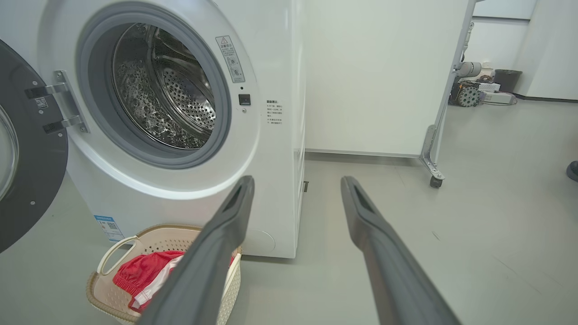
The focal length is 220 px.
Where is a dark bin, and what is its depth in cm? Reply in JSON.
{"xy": [507, 79], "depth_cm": 244.1}
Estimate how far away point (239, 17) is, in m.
0.34
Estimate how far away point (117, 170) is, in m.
0.54
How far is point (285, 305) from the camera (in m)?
0.54
